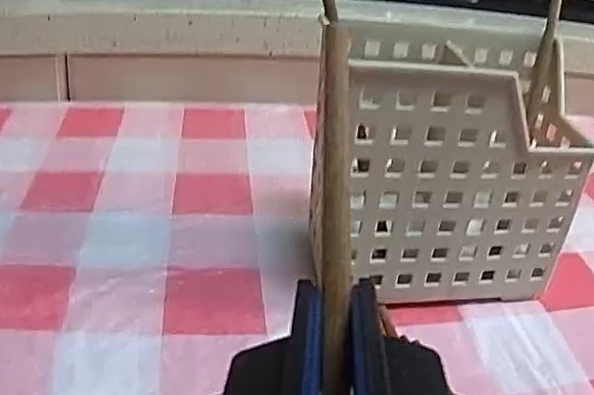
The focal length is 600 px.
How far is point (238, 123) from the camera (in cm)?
52.9
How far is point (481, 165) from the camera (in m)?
0.29
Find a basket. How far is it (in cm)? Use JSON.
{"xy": [464, 200], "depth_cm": 29.9}
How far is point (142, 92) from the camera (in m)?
0.54
